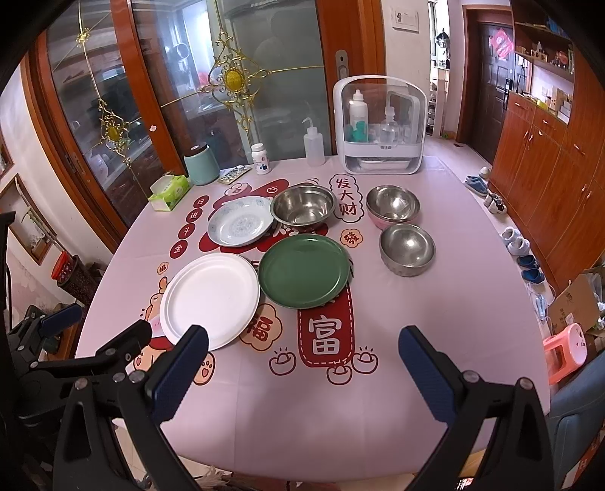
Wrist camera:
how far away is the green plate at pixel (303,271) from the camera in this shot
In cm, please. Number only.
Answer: 44.8
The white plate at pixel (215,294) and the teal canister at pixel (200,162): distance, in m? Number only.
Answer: 0.492
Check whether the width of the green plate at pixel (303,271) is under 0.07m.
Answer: no
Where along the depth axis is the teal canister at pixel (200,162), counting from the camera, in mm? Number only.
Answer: 678
